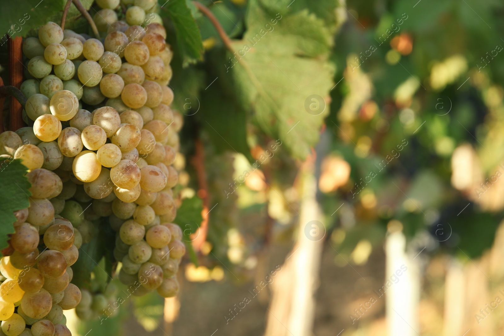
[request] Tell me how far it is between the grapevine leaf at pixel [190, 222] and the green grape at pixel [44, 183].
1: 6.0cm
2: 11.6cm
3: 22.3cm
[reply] 2
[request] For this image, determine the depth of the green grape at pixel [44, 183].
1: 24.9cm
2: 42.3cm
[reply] 1
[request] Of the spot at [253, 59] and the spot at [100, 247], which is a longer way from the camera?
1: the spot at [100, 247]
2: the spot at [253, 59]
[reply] 2
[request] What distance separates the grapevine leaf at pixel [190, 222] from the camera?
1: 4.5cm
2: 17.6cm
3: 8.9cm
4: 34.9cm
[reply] 4
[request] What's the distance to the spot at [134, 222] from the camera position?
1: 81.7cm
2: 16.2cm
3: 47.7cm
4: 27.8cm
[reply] 4
